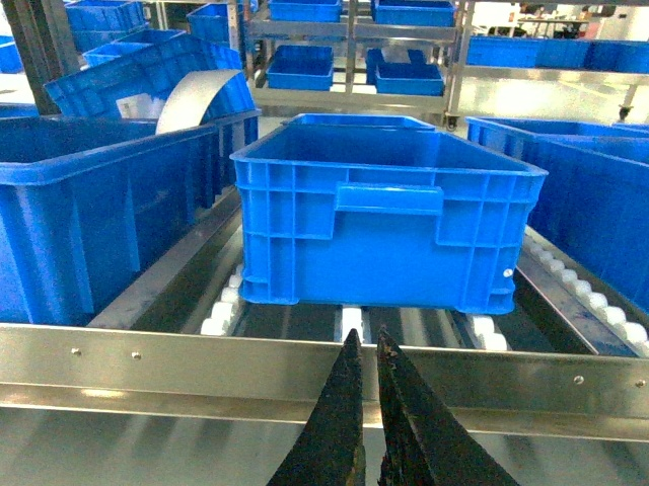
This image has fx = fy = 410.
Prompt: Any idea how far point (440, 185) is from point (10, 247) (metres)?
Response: ~0.380 m.

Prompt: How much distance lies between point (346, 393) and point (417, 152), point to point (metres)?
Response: ~0.761 m.

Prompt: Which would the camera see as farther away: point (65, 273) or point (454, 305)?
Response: Point (454, 305).

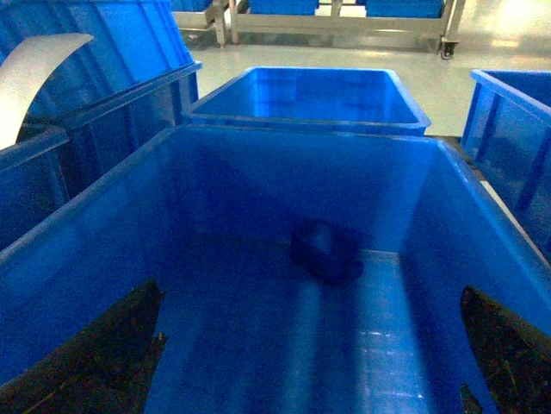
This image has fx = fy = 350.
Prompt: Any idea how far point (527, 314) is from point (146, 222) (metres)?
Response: ~0.316 m.

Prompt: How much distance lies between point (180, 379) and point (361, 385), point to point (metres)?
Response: ~0.161 m.

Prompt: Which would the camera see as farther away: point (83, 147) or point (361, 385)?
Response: Point (83, 147).

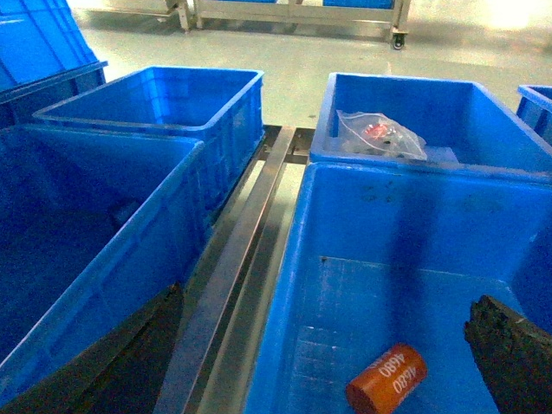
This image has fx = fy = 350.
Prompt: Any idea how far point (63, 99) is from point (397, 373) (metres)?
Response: ~0.886 m.

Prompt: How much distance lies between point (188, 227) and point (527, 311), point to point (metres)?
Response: ~0.457 m.

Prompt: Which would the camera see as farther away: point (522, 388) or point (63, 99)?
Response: Point (63, 99).

